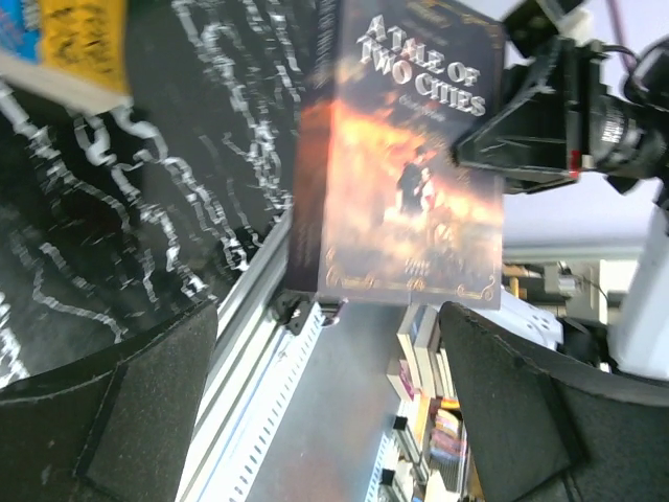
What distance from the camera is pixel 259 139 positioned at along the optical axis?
0.472 meters

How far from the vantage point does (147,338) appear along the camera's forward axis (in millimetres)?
101

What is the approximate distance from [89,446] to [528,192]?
1.062 ft

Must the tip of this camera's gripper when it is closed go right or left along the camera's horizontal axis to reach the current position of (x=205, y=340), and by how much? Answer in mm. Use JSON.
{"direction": "left", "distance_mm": 40}

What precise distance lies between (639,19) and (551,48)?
36.1cm

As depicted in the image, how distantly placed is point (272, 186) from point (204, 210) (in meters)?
0.118

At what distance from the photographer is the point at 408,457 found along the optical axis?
2.915ft

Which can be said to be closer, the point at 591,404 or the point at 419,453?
the point at 591,404

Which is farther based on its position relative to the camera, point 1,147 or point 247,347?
point 247,347

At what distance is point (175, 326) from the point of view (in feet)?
0.359

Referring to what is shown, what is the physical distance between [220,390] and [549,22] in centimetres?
42.9

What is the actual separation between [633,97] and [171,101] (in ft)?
1.240

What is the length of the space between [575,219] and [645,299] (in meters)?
0.370

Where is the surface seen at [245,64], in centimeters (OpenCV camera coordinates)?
(-10.2, -21.3, 45.2)

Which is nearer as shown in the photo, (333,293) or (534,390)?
(534,390)

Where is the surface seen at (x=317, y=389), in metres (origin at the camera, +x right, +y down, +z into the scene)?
(-0.026, 0.188, 0.567)

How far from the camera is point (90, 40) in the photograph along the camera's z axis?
10.63 inches

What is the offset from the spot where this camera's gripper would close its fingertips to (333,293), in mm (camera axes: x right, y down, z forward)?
(1, 1, 63)

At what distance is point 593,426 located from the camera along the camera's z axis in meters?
0.062

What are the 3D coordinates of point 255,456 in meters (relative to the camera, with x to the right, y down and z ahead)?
(-0.088, 0.221, 0.445)

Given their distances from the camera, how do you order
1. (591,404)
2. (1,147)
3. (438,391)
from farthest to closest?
(438,391)
(1,147)
(591,404)

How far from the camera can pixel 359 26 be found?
0.223m

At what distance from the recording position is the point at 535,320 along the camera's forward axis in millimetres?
473

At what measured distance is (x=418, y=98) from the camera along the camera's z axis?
0.249 meters

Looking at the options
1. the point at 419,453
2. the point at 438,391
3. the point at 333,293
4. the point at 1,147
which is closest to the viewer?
the point at 333,293

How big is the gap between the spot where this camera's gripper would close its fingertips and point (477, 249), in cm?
15.4

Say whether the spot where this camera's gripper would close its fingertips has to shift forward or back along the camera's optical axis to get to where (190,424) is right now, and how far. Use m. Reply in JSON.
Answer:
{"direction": "back", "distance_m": 0.031}
